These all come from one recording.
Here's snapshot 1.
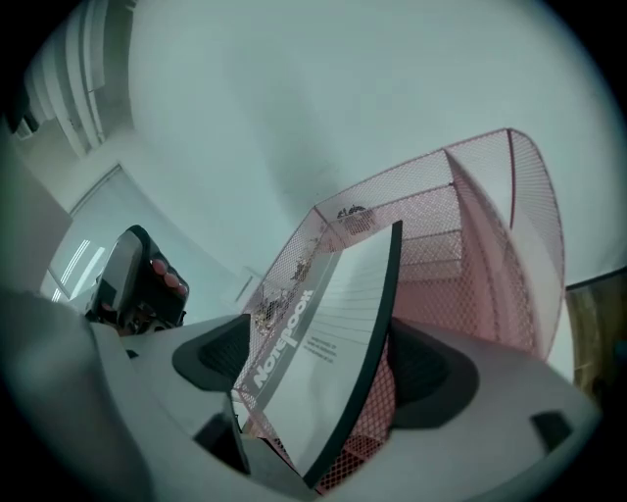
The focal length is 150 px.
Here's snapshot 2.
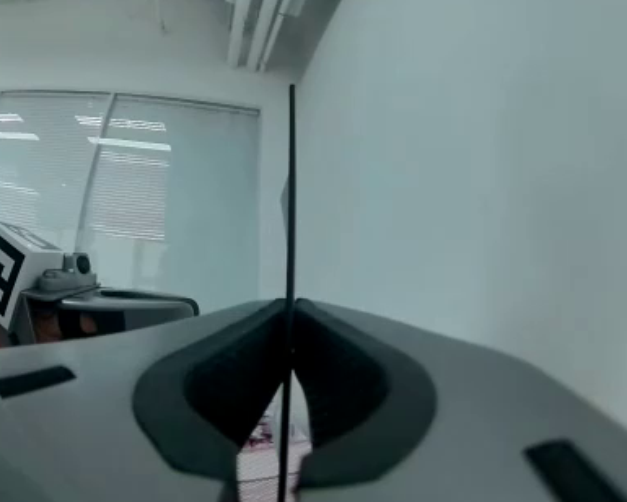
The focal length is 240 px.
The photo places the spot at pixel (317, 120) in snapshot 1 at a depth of 0.358m.
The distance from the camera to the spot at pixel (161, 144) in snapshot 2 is 1.294m.
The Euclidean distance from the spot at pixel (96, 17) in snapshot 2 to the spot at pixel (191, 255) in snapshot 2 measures 2.225m.
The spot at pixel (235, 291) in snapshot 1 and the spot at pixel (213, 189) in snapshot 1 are 0.816m apart.
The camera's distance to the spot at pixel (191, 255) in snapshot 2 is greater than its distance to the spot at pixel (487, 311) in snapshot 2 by 0.848m.
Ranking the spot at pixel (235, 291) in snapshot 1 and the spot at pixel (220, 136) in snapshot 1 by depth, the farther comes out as the spot at pixel (235, 291) in snapshot 1.
